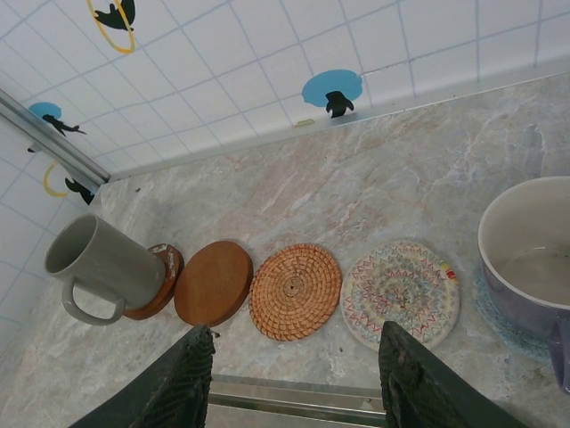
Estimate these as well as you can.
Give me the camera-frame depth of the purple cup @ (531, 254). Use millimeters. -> 273
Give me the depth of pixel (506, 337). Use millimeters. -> 256
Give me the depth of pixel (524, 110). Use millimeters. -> 366
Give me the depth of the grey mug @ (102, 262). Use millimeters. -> 385
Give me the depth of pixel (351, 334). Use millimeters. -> 317
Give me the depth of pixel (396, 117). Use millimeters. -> 448
